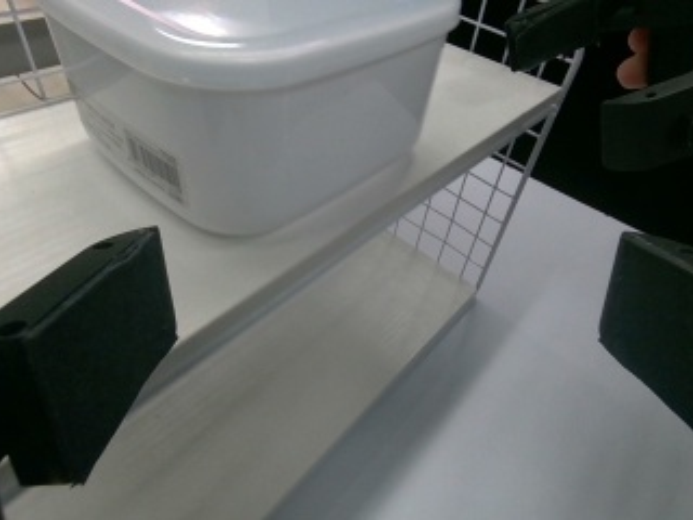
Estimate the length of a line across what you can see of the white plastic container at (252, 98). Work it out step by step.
Actual size: about 12.7 cm
Edges: (81, 117), (421, 117)
Apparent size = 421 - 81 = 340 px
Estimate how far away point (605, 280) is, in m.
0.463
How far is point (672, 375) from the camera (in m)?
0.078
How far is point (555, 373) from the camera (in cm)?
38.1
